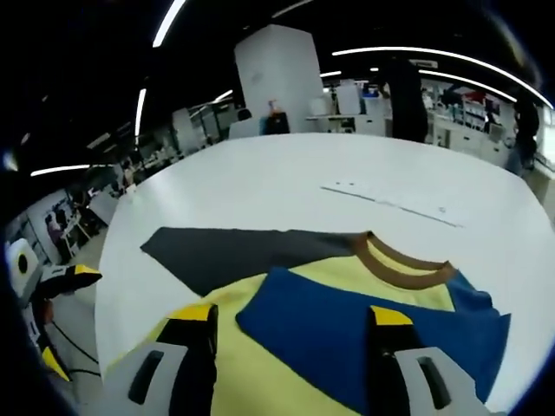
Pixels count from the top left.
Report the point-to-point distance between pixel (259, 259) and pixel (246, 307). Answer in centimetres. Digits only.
7.4

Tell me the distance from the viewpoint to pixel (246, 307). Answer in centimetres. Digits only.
18.2

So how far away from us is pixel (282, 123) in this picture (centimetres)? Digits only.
241.1

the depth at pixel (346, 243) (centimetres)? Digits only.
23.3

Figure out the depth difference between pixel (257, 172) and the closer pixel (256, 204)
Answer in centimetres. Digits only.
16.7

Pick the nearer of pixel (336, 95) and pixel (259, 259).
pixel (259, 259)

